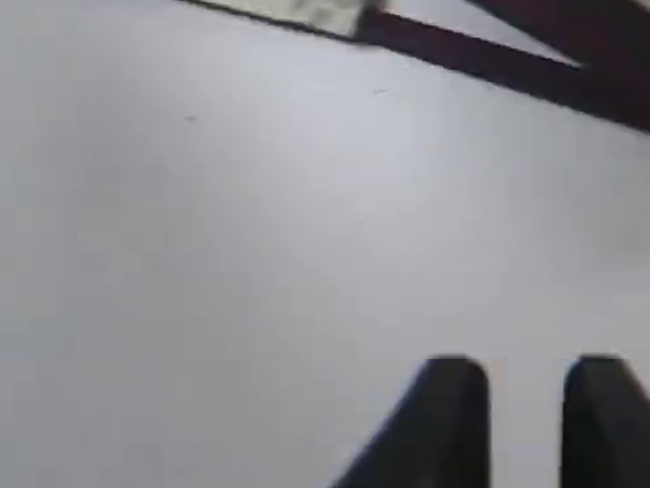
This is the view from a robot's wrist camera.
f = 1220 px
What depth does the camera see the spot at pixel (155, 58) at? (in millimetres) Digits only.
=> 361
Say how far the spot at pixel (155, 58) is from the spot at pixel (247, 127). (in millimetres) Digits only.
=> 37
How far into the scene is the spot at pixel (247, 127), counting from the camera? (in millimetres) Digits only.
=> 347
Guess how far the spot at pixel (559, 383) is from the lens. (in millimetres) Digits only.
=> 303
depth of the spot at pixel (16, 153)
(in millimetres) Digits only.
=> 378
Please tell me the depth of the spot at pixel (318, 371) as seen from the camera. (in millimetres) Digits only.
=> 331
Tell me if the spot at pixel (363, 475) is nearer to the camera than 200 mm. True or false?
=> True.
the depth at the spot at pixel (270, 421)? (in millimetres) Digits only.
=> 336
